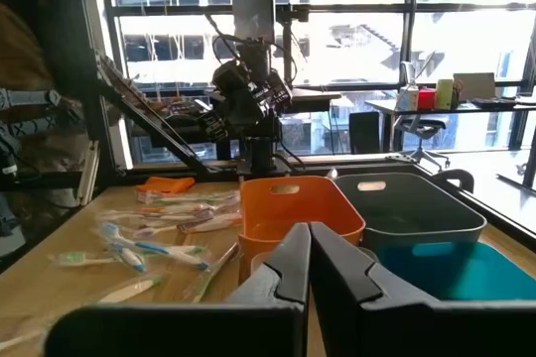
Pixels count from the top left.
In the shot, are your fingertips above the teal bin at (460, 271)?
Yes.

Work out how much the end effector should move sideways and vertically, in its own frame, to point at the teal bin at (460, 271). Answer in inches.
Move 7.4 in right and 6.6 in down.

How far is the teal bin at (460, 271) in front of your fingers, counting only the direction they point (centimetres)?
20.4 cm from the fingertips.

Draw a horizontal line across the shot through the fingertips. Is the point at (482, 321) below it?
Yes.

